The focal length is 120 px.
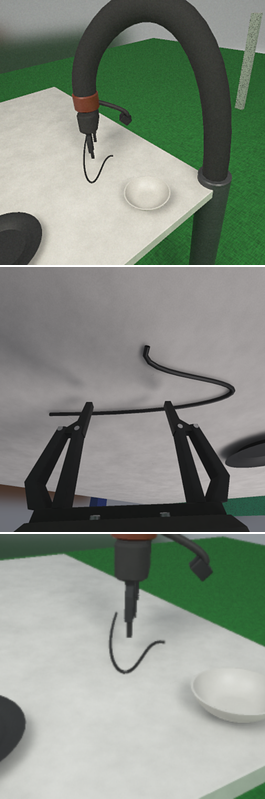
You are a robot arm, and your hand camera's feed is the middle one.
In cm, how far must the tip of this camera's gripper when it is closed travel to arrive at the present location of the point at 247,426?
23.8

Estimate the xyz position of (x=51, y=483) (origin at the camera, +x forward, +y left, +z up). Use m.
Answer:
(0.512, 0.352, -0.365)

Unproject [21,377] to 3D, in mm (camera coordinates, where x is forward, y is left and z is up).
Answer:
(139, 131, 26)

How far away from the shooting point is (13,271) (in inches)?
3.18

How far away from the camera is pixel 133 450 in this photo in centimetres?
28.9

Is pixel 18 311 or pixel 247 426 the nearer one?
pixel 18 311

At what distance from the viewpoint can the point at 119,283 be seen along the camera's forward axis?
0.086 metres

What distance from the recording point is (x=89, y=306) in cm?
9.5

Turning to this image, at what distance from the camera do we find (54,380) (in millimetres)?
143

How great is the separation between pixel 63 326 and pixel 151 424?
7.07 inches

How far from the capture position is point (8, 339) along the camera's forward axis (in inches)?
4.34

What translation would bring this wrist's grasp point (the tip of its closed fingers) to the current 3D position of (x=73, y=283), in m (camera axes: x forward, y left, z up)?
(-0.056, 0.038, 0.090)

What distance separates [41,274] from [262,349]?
203 mm

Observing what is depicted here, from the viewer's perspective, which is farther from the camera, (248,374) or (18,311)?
(248,374)

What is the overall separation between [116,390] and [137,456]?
0.758ft

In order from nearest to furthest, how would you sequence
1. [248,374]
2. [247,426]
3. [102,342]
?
[102,342]
[248,374]
[247,426]

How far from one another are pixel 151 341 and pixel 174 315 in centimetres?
2.7

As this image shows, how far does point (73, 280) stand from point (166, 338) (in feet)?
0.275

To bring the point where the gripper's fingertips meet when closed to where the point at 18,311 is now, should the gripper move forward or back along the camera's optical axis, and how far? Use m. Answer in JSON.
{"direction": "back", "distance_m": 0.045}

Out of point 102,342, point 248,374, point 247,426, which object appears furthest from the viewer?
point 247,426

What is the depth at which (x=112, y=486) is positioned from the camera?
57.2 cm

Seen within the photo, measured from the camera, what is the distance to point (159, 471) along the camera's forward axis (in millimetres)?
410

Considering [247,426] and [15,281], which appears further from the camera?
[247,426]

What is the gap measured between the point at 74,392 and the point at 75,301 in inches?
3.89

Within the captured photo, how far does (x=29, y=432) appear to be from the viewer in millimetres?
223

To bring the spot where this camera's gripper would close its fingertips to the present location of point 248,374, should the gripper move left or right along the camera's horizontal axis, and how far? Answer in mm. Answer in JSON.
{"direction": "right", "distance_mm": 142}

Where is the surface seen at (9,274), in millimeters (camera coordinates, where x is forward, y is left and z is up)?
(82, 85, 87)
